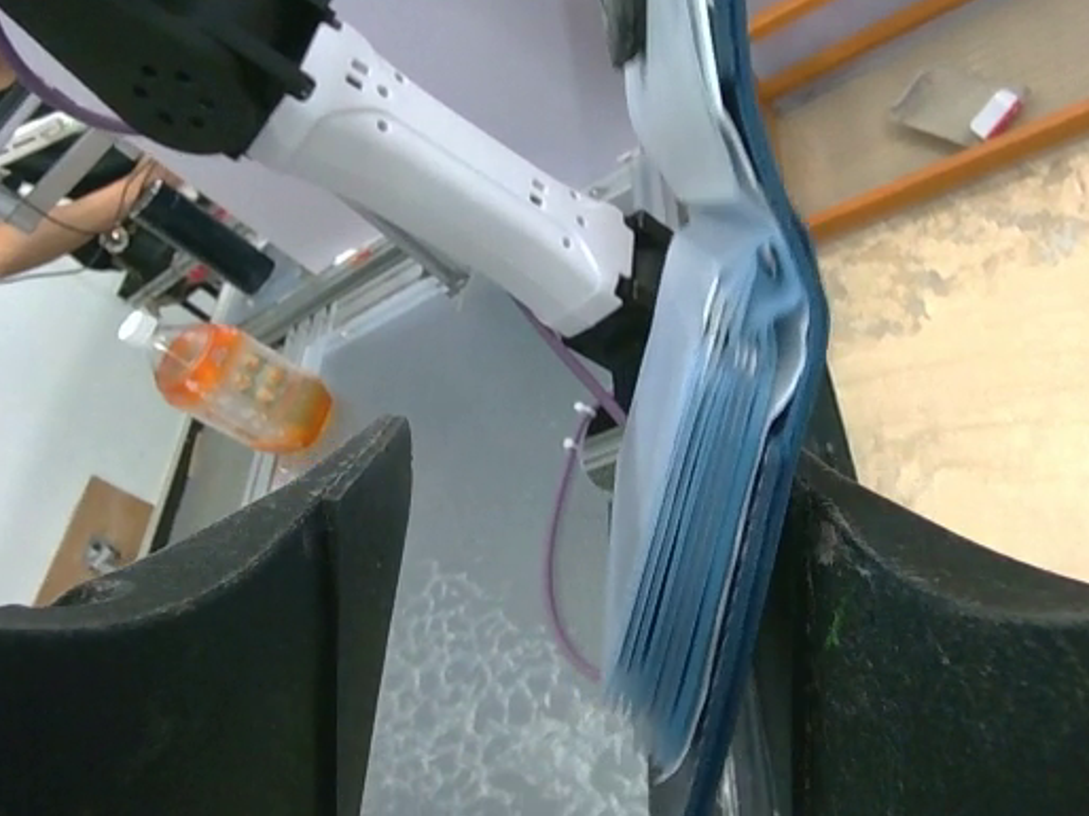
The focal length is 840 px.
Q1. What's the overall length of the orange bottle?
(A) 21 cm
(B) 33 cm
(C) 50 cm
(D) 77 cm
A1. (A)

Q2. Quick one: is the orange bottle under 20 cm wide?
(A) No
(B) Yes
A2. (B)

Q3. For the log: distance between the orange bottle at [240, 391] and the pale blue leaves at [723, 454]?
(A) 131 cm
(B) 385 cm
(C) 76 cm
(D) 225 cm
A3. (C)

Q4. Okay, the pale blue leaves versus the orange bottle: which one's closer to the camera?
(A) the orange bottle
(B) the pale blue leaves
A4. (B)

